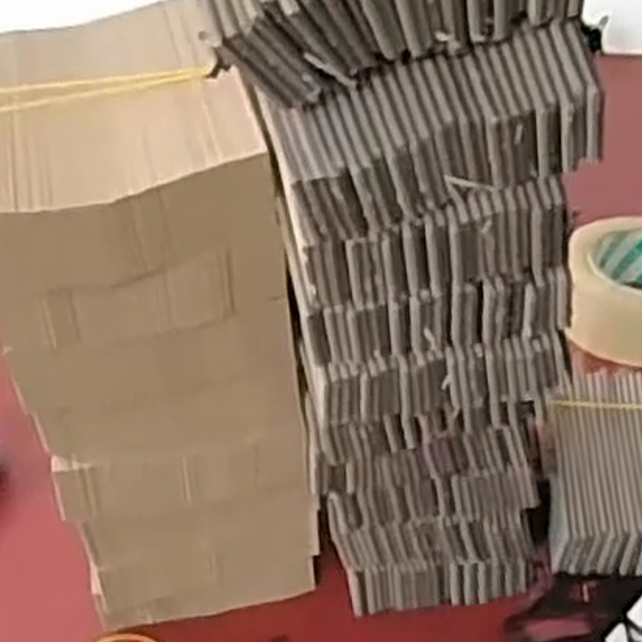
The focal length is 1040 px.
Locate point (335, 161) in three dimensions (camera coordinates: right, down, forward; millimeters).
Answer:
(5, -44, 300)

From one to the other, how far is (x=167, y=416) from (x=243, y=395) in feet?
0.105

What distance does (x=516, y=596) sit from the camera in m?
0.512

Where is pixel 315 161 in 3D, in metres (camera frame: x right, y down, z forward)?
(-0.001, -0.044, 0.301)

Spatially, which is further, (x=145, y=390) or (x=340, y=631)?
(x=340, y=631)

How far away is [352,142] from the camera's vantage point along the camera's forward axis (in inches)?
11.81

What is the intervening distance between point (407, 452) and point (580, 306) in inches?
10.80

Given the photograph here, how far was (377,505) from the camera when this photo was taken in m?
0.468

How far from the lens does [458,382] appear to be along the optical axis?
0.385m

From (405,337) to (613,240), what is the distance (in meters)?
0.387

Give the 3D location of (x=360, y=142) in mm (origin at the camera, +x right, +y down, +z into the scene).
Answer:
(11, -49, 299)

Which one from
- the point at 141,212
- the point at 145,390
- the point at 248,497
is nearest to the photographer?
the point at 141,212

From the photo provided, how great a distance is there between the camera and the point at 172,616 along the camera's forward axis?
50.9 centimetres

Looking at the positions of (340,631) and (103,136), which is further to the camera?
(340,631)

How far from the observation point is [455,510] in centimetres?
47.2

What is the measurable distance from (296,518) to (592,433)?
0.180m

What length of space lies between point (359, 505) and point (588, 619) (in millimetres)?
137

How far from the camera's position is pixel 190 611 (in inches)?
20.02

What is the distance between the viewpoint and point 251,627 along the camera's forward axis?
509mm

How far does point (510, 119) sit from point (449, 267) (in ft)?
0.201

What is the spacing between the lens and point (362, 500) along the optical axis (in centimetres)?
46.3

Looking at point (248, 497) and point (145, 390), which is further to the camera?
point (248, 497)

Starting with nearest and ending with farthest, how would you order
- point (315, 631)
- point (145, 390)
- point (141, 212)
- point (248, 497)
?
1. point (141, 212)
2. point (145, 390)
3. point (248, 497)
4. point (315, 631)
